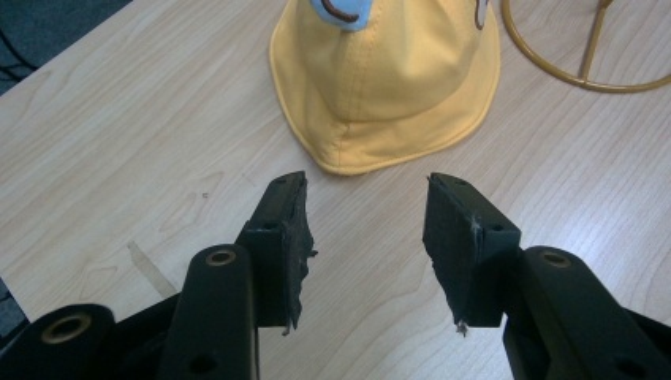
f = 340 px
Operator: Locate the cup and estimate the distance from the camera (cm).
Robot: cup not visible
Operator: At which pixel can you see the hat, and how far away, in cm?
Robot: (388,87), 20 centimetres
